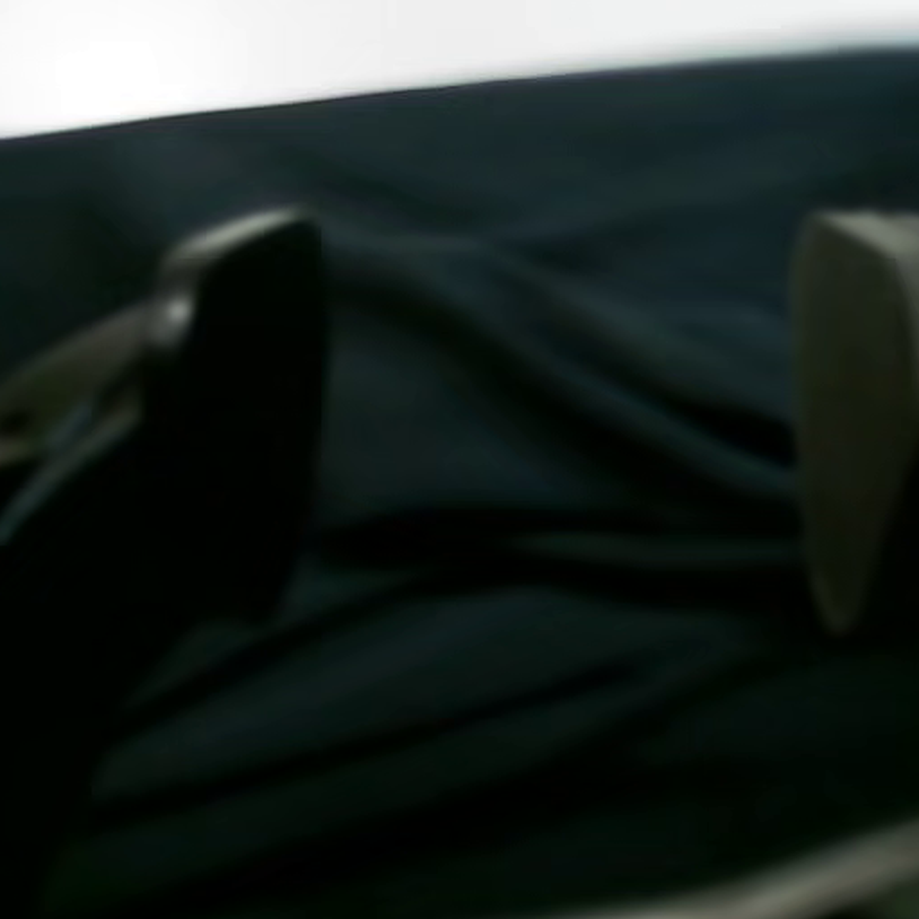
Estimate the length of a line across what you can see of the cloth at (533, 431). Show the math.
Physical size ≈ 17.2 cm
Edges: (491, 84), (591, 904)
Size in pixels = √((591 - 491)² + (904 - 84)²) = 826 px
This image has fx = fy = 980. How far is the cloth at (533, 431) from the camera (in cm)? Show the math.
Depth = focal length · physical size / size in pixels = 980 · 17.2 / 826 = 20.4 cm
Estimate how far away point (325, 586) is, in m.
0.188
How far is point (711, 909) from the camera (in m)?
0.189
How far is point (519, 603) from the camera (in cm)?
19.4
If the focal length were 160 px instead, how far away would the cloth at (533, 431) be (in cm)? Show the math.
Depth = focal length · physical size / size in pixels = 160 · 17.2 / 826 = 3.3 cm
